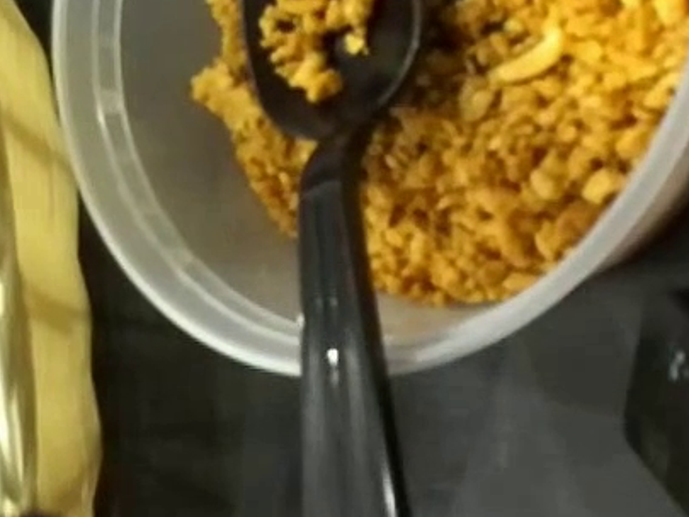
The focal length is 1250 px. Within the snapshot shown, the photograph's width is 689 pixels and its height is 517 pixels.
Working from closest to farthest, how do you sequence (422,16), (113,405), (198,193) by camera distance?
(422,16)
(198,193)
(113,405)

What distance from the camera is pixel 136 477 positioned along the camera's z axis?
26.8 centimetres

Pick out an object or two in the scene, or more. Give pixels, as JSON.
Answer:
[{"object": "black spoon", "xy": [342, 349]}]

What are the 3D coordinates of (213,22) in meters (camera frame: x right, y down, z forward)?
(-0.025, -0.046, 0.241)

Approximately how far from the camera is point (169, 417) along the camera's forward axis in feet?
0.86

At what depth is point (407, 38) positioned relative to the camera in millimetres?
205

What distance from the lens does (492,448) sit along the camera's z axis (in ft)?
0.72

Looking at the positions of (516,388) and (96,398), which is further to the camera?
(96,398)

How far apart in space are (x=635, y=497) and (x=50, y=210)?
117 millimetres

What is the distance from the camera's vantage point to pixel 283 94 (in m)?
0.22

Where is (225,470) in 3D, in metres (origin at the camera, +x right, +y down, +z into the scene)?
(-0.024, 0.043, 0.255)

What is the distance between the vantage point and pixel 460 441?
0.22 m

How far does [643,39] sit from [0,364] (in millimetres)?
113

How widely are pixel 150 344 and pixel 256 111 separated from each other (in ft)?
0.21

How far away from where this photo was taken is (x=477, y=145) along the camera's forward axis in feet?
0.67

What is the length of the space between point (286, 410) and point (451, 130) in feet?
0.22

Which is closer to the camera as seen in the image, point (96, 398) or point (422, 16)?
point (422, 16)

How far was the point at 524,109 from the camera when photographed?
19.8 cm
